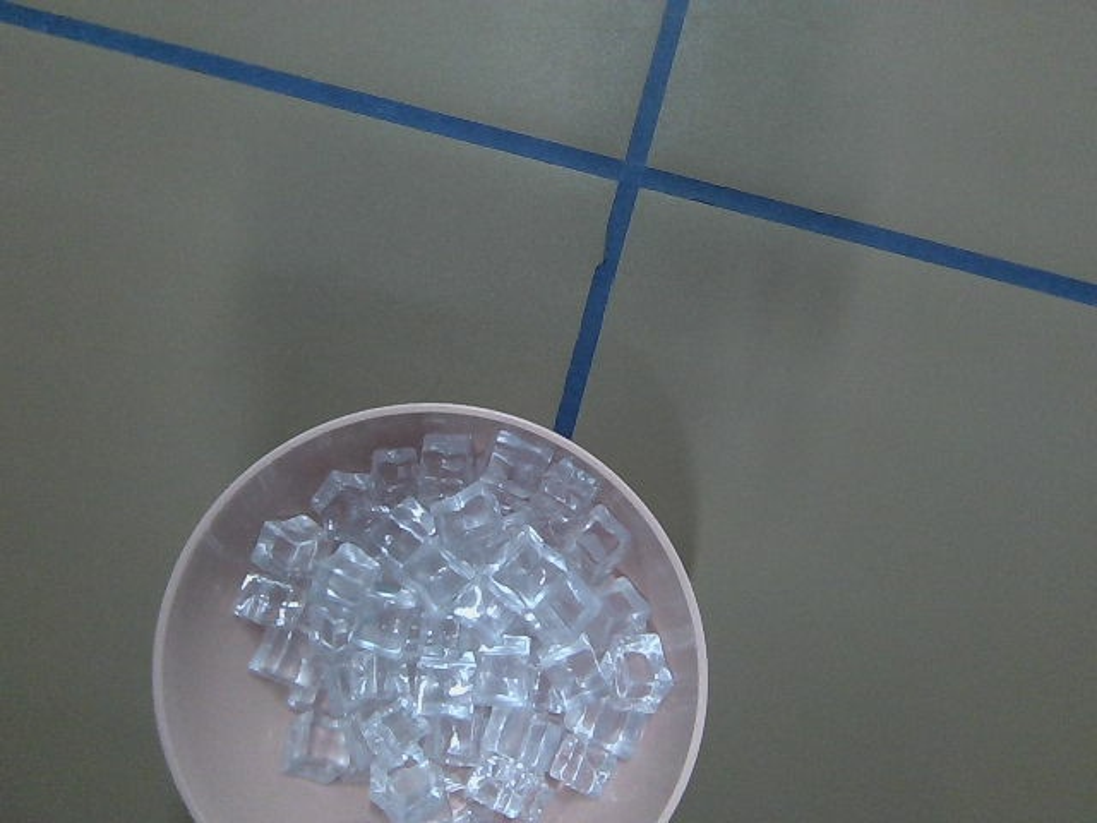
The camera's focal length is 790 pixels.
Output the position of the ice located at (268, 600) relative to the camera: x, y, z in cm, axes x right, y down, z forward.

(-11.9, 8.1, 33.5)

